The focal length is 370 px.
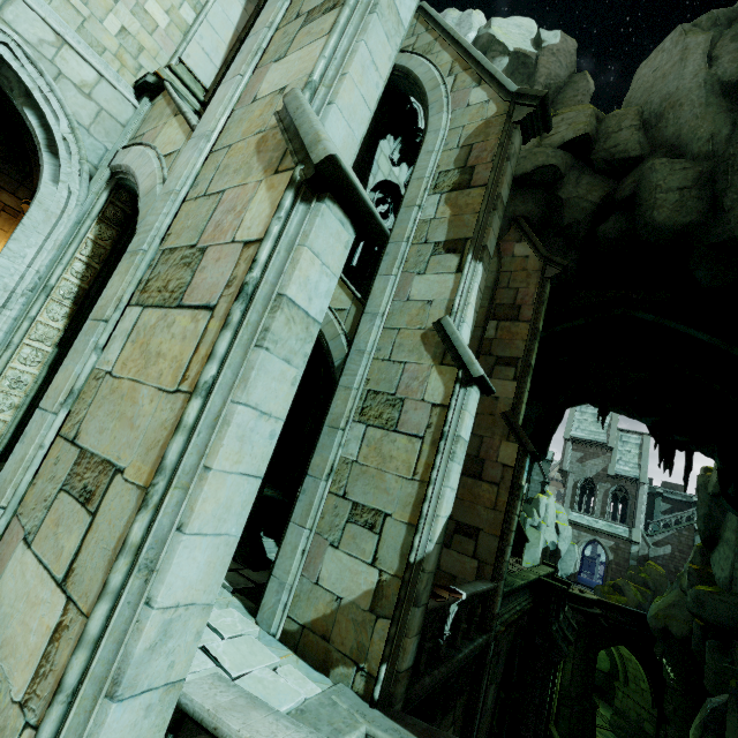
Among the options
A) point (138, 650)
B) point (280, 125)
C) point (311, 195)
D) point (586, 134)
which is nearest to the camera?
point (138, 650)

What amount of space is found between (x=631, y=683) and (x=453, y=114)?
42.3 m

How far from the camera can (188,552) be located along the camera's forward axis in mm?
2271

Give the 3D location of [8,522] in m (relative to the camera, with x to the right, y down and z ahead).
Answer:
(-3.06, 1.31, 3.13)

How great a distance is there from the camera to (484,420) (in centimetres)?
1162

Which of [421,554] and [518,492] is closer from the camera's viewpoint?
[421,554]

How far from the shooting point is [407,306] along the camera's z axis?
7398 mm

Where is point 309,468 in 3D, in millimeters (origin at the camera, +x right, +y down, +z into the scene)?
(-1120, 1881, 6957)

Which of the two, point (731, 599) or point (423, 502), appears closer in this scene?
point (423, 502)

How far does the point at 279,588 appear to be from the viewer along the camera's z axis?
630 cm

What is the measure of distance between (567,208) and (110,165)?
45.8 feet

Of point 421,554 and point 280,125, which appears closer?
point 280,125

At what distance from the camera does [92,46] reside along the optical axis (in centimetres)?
644

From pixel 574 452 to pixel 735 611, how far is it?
27.2 m

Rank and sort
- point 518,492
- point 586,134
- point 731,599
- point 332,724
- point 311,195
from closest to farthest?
point 311,195 → point 332,724 → point 518,492 → point 586,134 → point 731,599

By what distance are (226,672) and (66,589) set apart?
3230 mm

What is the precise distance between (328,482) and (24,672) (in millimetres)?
4579

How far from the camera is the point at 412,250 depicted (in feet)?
26.0

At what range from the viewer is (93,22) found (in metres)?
6.42

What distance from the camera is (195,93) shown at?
24.0 feet

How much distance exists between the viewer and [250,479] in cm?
260

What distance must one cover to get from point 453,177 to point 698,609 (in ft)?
93.9

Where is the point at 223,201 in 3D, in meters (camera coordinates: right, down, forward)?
(-1.39, -1.60, 3.52)
